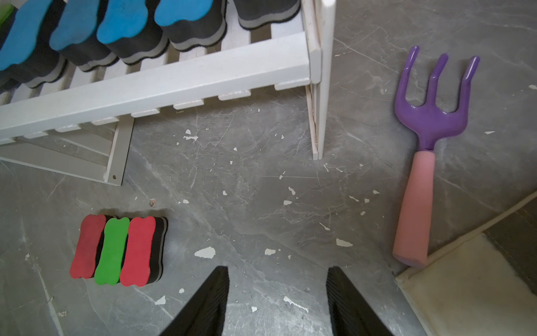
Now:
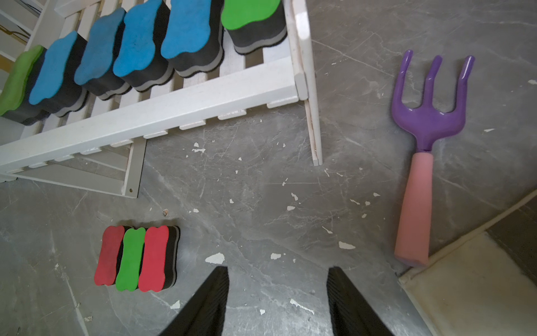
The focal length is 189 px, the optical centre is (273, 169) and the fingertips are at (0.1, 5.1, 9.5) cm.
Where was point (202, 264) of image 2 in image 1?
[191, 258]
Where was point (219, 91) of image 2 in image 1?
[222, 67]
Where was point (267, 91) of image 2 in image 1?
[277, 69]
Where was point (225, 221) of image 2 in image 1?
[217, 213]
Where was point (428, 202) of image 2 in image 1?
[429, 202]
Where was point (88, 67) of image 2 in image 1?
[67, 30]
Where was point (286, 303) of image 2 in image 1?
[279, 301]
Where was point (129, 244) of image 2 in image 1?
[111, 234]
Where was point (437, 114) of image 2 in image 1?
[439, 113]
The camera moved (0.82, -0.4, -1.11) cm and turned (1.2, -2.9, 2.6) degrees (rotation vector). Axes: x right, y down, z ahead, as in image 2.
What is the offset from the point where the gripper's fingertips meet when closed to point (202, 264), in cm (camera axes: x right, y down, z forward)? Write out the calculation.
Same point in image 1: (191, 258)
Lens distortion: small
Corrected for the turn = (191, 258) rotated by (-1.2, 2.9, -2.6) degrees = (205, 264)
Disparity in x = 205 - 202 = 3 px, too small to triangulate
Estimated depth ≈ 23.7 cm
Right of the camera ≈ -9.0 cm
Down from the camera ≈ 11.2 cm
Offset = (right, down, depth) - fingertips = (-9.0, 11.2, 23.7) - (0.1, 5.1, 9.5) = (-9.1, 6.1, 14.2) cm
Between the fingers? no
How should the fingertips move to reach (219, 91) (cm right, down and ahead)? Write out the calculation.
Same point in image 1: (222, 67)
Lens distortion: small
Corrected for the turn = (222, 67) rotated by (-1.2, 2.9, -2.6) degrees = (228, 75)
Disparity in y = 75 - 91 = -16 px
Pixels from centre = 75 - 169 = -94 px
Depth = (focal length · move down - pixels from centre · move ahead) / disparity = (189 · (-0.4) - (-94) · (-1.11)) / (-16) = (-75.6 - 104.34) / (-16) = -179.94 / (-16) = 11.2 cm
Right of the camera ≈ -3.2 cm
Down from the camera ≈ -4.3 cm
Offset = (right, down, depth) - fingertips = (-3.2, -4.3, 11.2) - (0.1, 5.1, 9.5) = (-3.3, -9.4, 1.7) cm
Between the fingers? no
